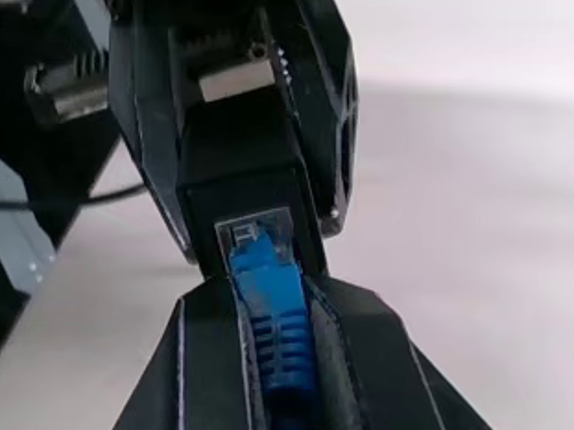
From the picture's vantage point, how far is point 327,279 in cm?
9.7

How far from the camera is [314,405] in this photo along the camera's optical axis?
3.03 inches

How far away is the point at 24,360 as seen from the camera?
0.303m

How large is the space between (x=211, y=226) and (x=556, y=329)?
0.219 m

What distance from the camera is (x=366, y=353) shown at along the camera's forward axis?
0.076 meters

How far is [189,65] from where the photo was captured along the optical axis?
140 mm

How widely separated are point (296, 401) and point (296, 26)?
0.086 m

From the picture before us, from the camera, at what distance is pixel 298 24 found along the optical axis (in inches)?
5.64

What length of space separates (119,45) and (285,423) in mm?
99

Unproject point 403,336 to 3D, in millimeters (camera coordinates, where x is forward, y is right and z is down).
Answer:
(80, 12, 13)

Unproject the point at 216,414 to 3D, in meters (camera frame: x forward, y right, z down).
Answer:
(0.067, -0.007, 0.019)

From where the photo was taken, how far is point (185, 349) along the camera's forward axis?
76 mm

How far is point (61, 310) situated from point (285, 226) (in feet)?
0.779

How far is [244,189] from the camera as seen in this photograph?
11.7cm

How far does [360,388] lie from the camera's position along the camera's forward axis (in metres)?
0.071

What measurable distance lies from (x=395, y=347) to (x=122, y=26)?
10.2 centimetres

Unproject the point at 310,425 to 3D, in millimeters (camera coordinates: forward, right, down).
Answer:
(75, 2, 22)
